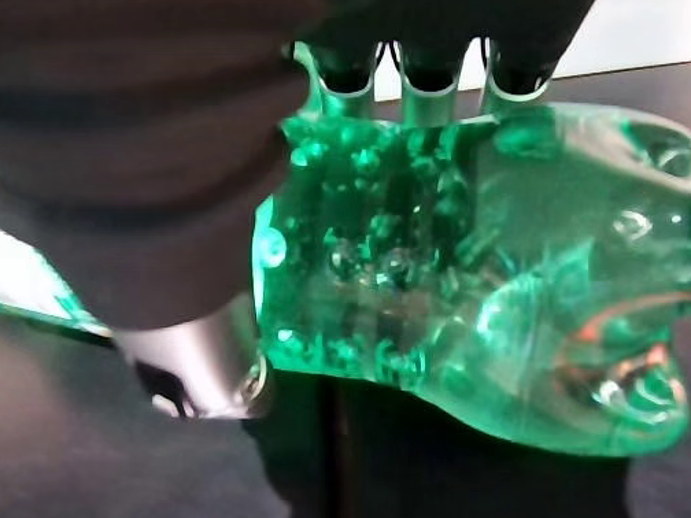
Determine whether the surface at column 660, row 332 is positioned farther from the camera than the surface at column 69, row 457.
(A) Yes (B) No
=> B
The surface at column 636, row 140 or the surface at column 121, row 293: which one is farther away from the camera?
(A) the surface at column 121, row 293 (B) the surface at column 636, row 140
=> B
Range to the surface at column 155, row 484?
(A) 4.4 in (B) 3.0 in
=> A
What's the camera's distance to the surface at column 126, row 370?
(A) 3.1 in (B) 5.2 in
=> B
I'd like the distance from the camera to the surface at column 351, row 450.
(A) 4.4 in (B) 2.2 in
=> A
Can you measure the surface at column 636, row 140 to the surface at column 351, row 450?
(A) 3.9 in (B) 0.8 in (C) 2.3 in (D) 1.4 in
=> A
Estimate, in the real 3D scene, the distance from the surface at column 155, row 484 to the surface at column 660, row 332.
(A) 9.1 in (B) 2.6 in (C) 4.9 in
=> C
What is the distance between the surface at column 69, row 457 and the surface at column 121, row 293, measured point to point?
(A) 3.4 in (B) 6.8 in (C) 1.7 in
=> A
